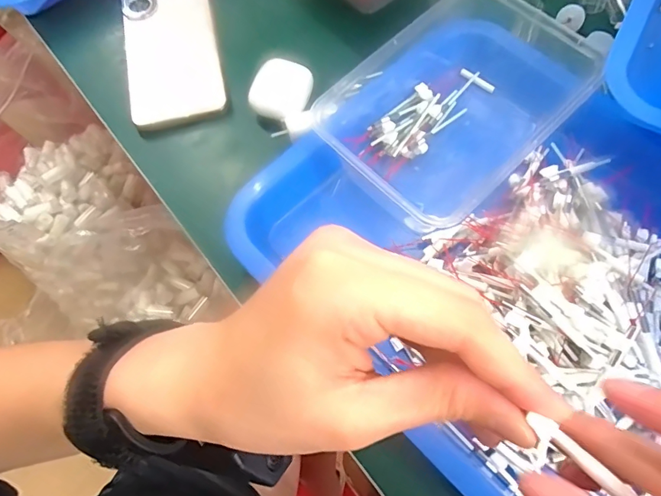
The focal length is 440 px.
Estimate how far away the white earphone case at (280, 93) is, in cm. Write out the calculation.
Edge pixels: (290, 60), (269, 119)
Actual size ≈ 4.9 cm
Apparent size = √((290 - 269)² + (119 - 60)²) = 63 px
Distance = focal length · actual size / apparent size = 440 · 4.9 / 63 = 34.2 cm
